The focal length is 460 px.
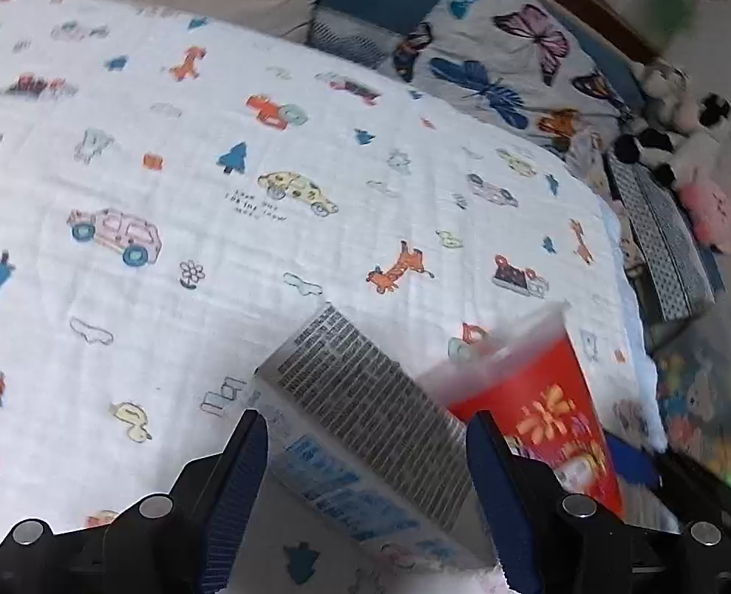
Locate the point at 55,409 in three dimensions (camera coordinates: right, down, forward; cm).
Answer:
(-13.1, 4.7, 15.5)

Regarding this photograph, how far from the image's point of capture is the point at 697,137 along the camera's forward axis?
3.057 feet

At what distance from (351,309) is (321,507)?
0.354ft

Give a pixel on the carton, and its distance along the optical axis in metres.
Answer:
(366, 446), 0.139 metres

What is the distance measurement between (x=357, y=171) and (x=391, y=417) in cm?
20.4

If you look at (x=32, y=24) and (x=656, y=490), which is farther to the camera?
(x=32, y=24)

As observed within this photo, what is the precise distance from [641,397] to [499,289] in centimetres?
16.3

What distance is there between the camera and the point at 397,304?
26.1cm

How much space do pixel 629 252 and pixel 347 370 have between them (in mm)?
1048

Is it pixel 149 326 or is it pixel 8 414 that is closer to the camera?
pixel 8 414

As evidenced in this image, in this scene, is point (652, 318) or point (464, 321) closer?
point (464, 321)

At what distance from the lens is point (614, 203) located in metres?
0.993

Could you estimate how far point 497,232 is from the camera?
34.1 centimetres

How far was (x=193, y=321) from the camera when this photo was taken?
0.669 feet

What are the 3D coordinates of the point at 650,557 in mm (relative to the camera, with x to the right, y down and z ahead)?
(53, 48, 62)

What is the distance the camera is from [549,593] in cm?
6.2

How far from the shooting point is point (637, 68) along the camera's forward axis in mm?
1037

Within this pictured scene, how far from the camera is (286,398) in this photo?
13.6cm
